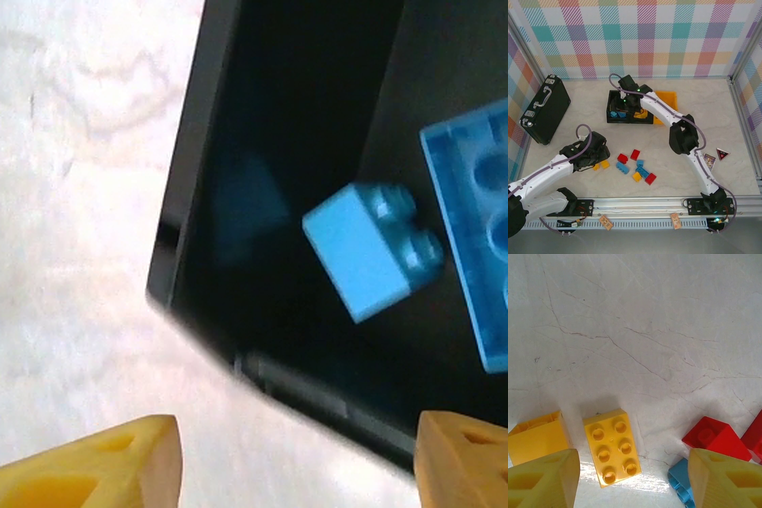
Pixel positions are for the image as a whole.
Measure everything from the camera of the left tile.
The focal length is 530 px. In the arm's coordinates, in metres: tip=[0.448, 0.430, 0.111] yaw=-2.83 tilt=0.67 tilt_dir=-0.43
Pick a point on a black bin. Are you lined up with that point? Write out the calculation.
Black bin: at (266, 79)
Spot straight below the gripper: (434, 346)
Offset right in the image ≈ -0.021 m
Offset up in the image ≈ 0.073 m
Image right, in the arm's axes = (cos(yaw), sin(yaw)) = (cos(-2.83), sin(-2.83)) = (-0.952, -0.307)
Image up, in the arm's axes = (-sin(yaw), cos(yaw)) = (0.307, -0.952)
Move = offset right × image right + offset up × image up = -0.021 × (-0.952, -0.307) + 0.073 × (0.307, -0.952) = (0.042, -0.063) m
New position = tip + move = (0.448, 0.430) + (0.042, -0.063) = (0.490, 0.367) m
Length of the move = √(0.042² + (-0.063)²) = 0.076 m
Lined up (within 0.02 m)? 0.076 ≥ 0.02, so no
